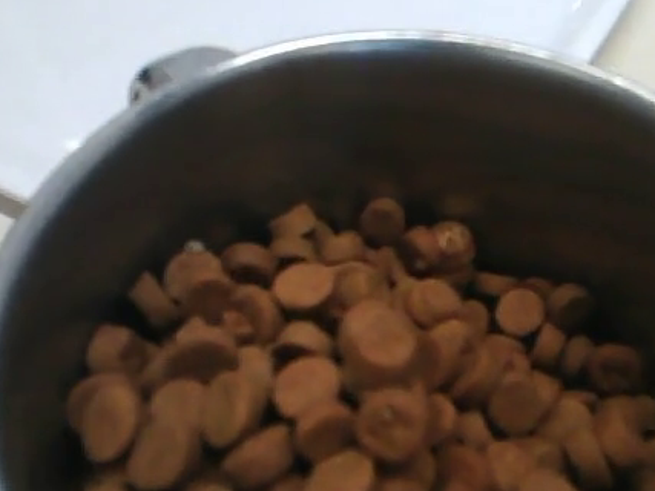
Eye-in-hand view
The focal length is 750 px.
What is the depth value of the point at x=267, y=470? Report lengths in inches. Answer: Roughly 3.2 in
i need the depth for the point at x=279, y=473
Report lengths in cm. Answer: Roughly 8.3 cm
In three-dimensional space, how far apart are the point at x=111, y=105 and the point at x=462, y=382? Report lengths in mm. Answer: Roughly 169 mm
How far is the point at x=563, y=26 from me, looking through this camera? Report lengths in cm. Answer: Roughly 23.8 cm
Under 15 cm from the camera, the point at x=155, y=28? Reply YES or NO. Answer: NO
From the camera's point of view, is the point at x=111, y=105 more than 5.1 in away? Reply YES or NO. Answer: YES
